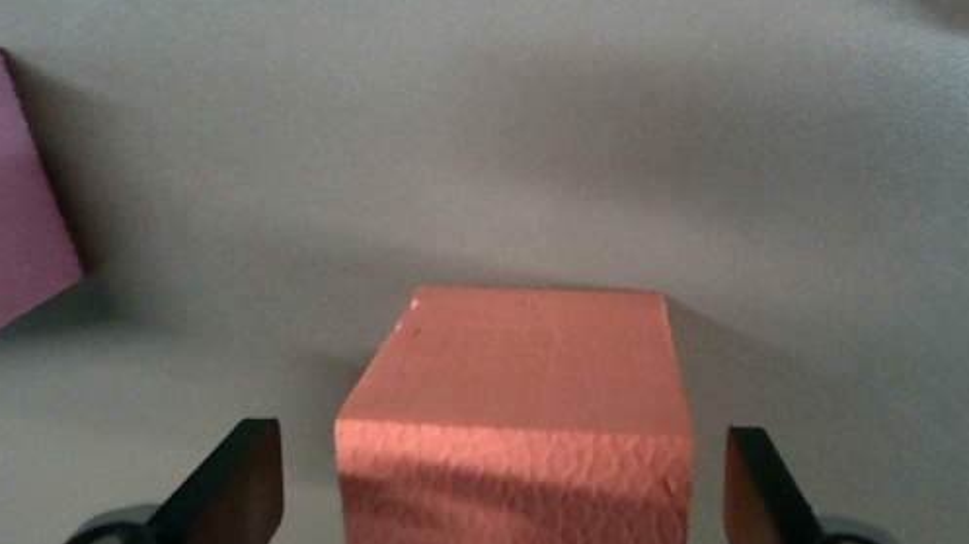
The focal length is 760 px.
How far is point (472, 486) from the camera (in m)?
0.13
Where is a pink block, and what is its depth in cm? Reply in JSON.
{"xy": [513, 433], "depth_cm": 12.4}
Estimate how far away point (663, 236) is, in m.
0.18
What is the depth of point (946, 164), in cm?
17.1
